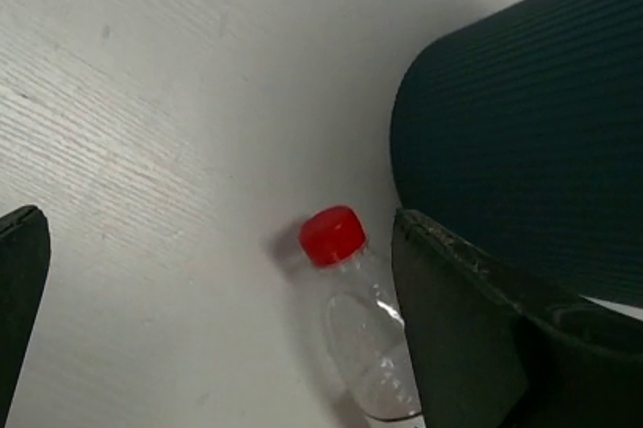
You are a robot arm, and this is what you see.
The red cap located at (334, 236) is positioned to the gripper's right.
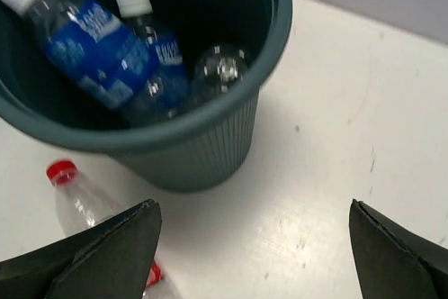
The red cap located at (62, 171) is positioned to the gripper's left.
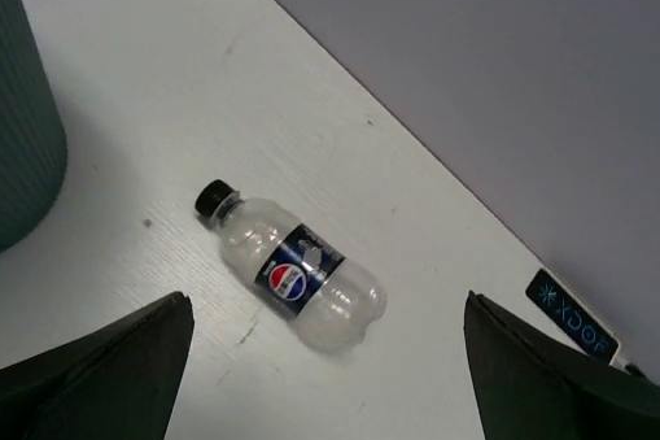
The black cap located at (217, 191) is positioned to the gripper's left.
